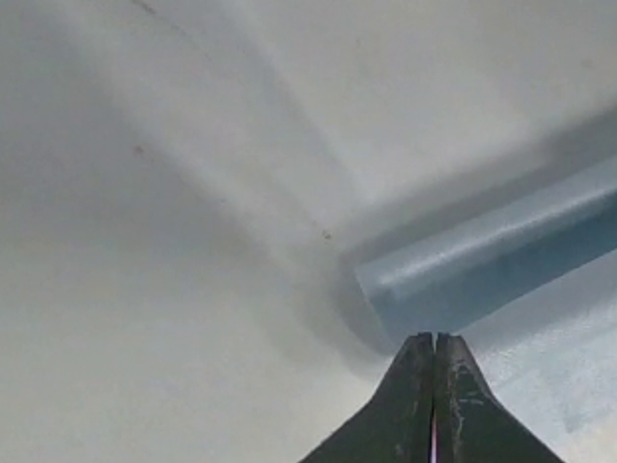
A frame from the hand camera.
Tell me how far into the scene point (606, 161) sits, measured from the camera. 16.3 cm
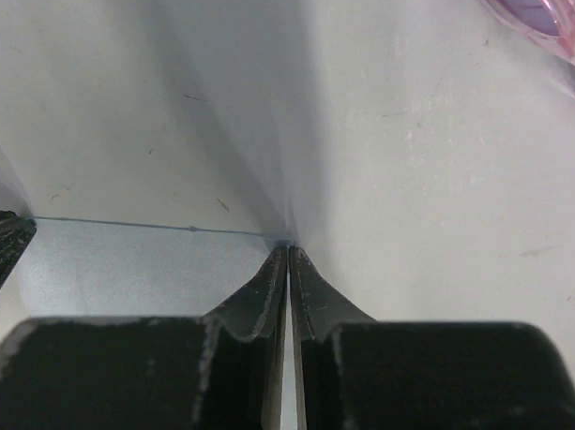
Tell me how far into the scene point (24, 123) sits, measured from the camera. 13.9 cm
